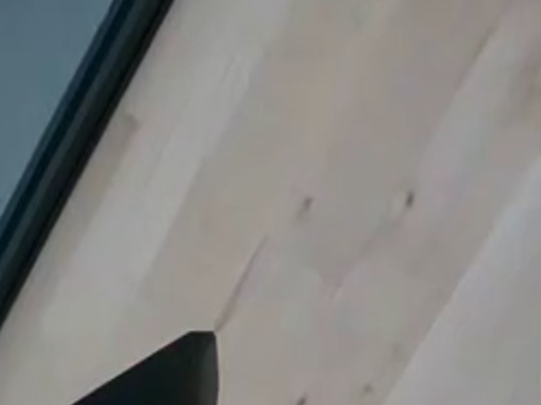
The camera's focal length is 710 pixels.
### Which is the far one, the point at (x=256, y=3) or the point at (x=16, y=160)?
point at (x=16, y=160)

### Along the viewing direction, how far away is the point at (x=81, y=94) in centimeters?
38.7

### Quick one: depth of the point at (x=164, y=225) in centimeters?
37.9

### At what distance from the camera does the point at (x=197, y=229) appear in centimeters?
37.1

